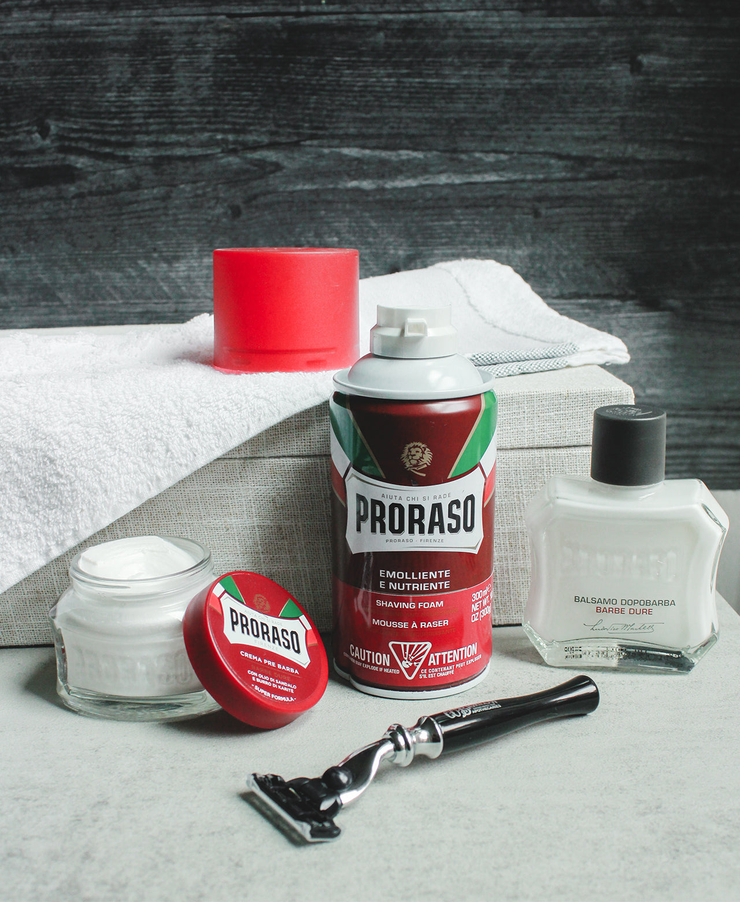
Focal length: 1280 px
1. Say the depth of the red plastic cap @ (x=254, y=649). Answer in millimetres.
489 millimetres
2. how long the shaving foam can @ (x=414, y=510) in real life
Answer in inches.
5.9 inches
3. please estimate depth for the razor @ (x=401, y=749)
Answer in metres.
0.460 metres
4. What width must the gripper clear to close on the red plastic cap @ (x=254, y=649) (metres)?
0.059 metres
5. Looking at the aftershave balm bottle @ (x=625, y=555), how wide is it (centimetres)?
7.7 centimetres
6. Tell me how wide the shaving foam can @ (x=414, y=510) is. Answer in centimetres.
6.2 centimetres
